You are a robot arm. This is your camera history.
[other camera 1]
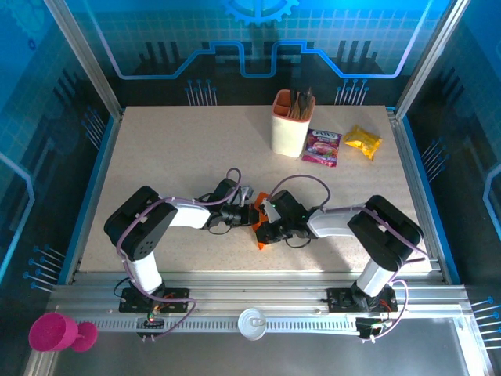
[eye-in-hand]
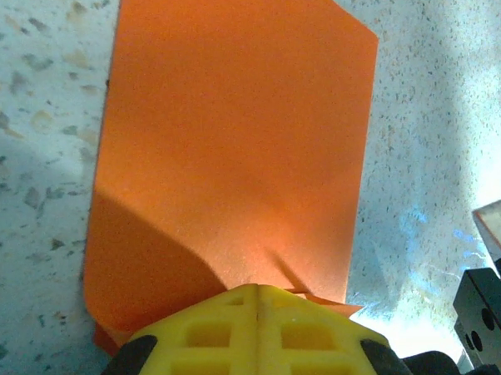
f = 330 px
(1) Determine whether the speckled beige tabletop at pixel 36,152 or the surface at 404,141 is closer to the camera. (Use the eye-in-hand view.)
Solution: speckled beige tabletop at pixel 36,152
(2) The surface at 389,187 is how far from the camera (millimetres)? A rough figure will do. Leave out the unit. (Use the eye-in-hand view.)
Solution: 151
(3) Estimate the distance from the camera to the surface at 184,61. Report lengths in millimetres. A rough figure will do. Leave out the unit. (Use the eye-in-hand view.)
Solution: 75
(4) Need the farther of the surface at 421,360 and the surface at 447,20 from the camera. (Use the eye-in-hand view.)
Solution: surface at 447,20
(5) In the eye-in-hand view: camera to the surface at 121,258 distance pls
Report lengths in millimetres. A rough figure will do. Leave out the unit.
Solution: 70
